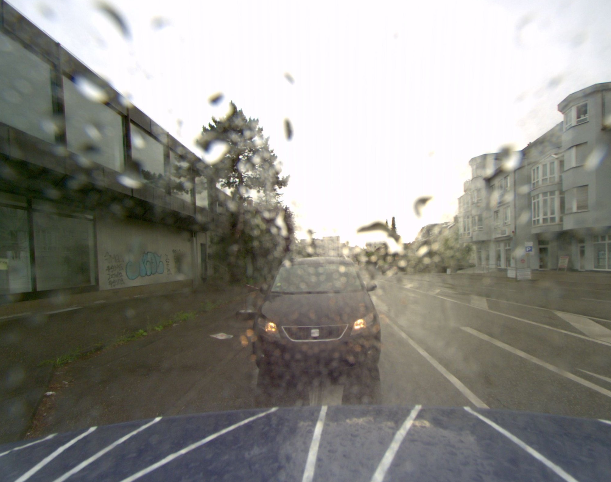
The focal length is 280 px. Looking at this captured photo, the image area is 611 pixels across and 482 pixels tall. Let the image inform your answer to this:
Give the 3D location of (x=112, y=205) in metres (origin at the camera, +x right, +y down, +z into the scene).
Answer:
(-6.48, -1.16, 10.09)

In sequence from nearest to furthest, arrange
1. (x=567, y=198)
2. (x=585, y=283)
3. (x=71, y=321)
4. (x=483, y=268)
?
(x=71, y=321) < (x=585, y=283) < (x=567, y=198) < (x=483, y=268)

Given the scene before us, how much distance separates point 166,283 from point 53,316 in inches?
240

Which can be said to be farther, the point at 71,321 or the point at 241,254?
the point at 241,254

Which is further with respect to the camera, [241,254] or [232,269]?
[241,254]

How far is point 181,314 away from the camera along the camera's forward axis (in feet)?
29.7

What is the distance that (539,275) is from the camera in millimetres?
19611

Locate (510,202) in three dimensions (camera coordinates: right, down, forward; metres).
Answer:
(18.41, -3.46, 23.87)

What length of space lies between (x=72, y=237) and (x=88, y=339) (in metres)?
7.44

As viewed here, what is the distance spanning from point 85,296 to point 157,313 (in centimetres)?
281

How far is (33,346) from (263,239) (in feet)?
57.6

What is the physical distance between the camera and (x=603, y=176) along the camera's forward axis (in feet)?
54.7

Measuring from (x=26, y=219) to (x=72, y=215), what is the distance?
148 inches

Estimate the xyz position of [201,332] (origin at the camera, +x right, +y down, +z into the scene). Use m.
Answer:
(-2.55, 2.30, 6.93)

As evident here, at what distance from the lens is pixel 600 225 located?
16475 millimetres

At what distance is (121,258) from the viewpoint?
11829mm

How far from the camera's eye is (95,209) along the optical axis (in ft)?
32.1

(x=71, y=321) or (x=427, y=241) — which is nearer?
(x=71, y=321)

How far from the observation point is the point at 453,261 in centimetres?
3764

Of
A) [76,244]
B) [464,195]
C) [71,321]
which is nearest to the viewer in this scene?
[71,321]

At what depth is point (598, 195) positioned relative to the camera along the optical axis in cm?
1665

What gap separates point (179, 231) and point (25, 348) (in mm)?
11288

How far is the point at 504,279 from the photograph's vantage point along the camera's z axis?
18835 millimetres
